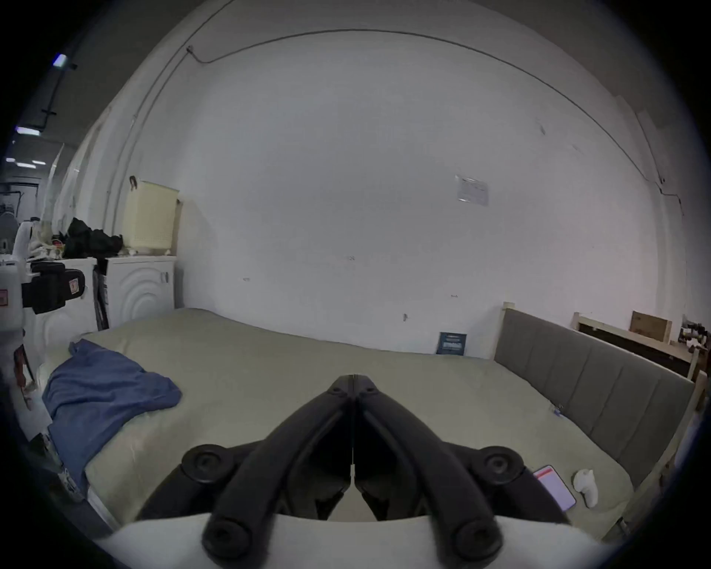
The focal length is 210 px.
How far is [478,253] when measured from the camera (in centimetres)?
108.1

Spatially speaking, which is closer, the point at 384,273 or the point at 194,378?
the point at 194,378

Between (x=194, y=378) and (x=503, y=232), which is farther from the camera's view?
(x=503, y=232)

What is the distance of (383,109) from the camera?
1.03m

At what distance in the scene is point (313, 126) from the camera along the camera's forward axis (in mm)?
1066

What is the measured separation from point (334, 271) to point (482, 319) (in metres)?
0.92

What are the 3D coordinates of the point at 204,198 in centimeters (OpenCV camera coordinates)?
(-107.9, -61.5, 116.8)

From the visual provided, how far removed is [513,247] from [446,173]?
616mm

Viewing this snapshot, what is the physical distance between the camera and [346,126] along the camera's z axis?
105.7 centimetres

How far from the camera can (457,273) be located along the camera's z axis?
1.10 metres

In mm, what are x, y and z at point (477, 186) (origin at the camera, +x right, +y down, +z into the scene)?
(740, -593, 1047)

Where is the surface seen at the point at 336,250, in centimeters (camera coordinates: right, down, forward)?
(-10.6, -18.5, 113.6)

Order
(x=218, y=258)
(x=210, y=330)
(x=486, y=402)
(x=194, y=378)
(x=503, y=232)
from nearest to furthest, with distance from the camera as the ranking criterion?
1. (x=194, y=378)
2. (x=486, y=402)
3. (x=210, y=330)
4. (x=503, y=232)
5. (x=218, y=258)

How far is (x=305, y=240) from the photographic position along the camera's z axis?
114.2 cm

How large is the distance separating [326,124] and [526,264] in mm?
1543

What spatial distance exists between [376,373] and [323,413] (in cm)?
81.3

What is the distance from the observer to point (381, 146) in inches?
41.82

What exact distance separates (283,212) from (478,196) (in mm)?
1162

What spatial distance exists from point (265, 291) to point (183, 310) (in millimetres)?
627

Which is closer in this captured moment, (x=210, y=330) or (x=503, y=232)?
(x=210, y=330)

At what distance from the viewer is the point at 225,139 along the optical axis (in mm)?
1104

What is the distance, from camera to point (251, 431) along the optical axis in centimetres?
39.1

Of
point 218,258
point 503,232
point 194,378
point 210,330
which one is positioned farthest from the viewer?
point 218,258
